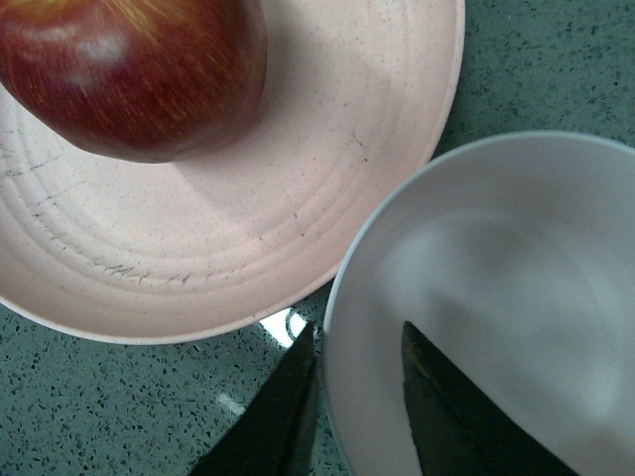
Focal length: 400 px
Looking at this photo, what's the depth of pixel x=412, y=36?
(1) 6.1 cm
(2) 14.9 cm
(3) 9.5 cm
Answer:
(2)
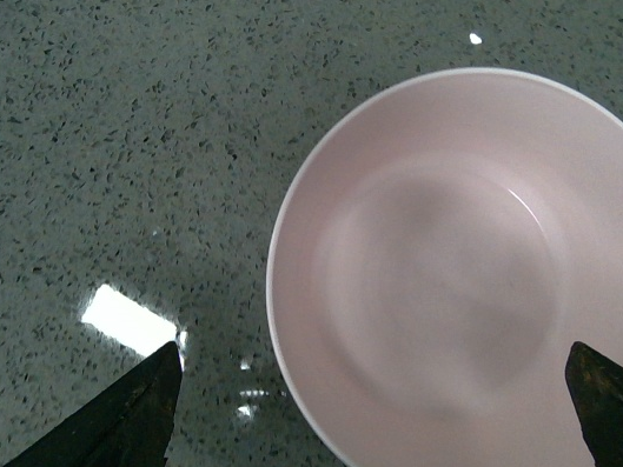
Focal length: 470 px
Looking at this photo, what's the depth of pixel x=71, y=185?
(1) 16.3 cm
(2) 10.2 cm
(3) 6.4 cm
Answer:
(1)
